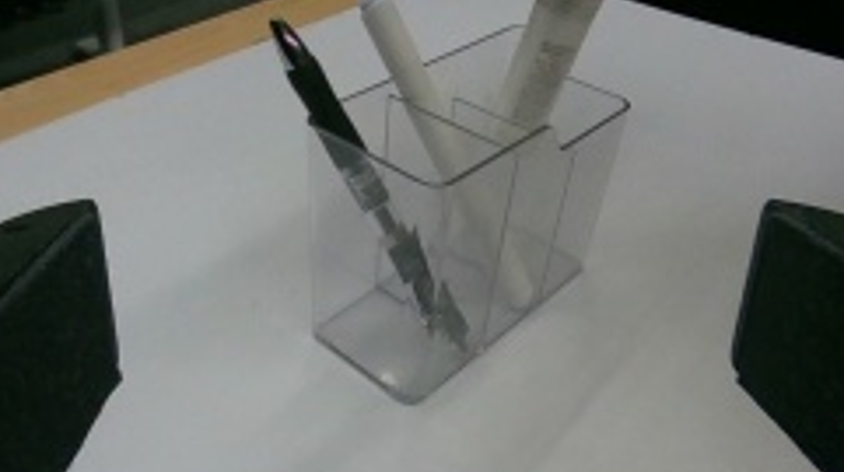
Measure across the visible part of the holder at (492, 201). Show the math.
True size: about 14.7 cm
Edges: (314, 306), (585, 85)
Apparent size = sqrt((585 - 314)^2 + (306 - 85)^2) = 350 px
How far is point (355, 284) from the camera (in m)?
0.283
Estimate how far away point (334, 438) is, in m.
0.282
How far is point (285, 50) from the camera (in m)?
0.245
